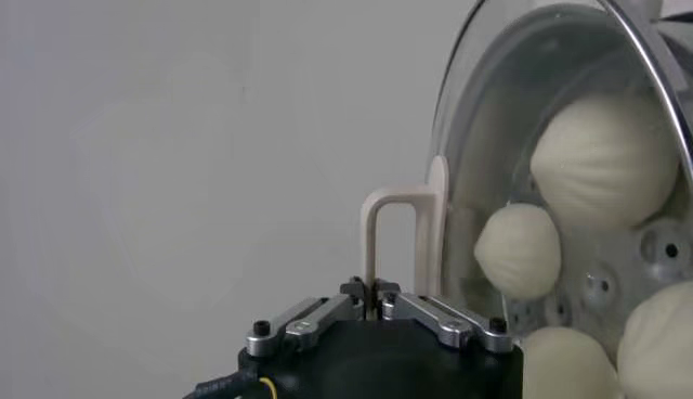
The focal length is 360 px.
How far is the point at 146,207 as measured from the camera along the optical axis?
510 mm

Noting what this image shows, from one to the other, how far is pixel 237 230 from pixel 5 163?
1.096ft

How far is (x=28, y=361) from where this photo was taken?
546 millimetres

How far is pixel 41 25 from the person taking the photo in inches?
18.46

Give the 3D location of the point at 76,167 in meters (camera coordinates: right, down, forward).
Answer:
(-0.388, -0.050, 0.499)

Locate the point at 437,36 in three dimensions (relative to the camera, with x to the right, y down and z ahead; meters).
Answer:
(0.121, -0.229, 0.487)

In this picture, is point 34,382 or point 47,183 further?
point 34,382

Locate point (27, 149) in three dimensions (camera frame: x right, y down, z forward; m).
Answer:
(-0.451, -0.075, 0.493)

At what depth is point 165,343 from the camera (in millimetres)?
546

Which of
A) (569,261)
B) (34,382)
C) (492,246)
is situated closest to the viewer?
(569,261)

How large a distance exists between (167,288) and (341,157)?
32.7cm

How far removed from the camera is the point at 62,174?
50.0 cm

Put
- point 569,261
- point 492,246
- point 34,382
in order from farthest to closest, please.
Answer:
point 34,382 → point 492,246 → point 569,261

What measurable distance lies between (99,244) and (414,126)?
1.608 feet

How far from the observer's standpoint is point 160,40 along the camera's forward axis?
1.557ft

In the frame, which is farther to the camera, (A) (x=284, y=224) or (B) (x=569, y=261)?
(A) (x=284, y=224)

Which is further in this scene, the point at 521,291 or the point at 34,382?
the point at 34,382

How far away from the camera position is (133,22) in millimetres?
470

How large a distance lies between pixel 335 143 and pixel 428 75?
161mm

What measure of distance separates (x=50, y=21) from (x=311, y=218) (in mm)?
434

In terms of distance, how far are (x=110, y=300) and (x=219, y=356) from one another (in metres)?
0.18

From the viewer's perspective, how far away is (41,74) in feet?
1.57

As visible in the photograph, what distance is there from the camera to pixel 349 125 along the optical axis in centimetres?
50.1
